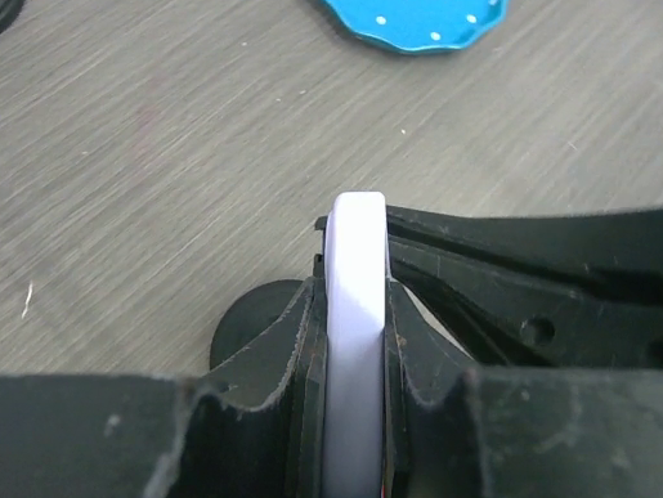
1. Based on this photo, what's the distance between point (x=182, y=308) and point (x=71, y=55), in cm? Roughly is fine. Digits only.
22
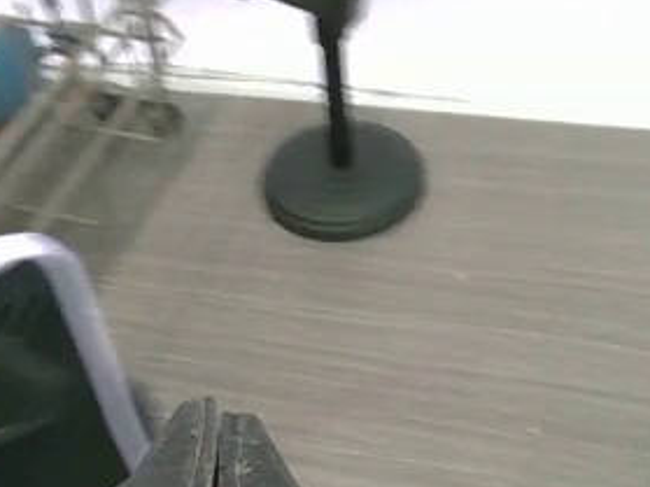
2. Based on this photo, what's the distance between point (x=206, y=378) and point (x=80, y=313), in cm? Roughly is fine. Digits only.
30
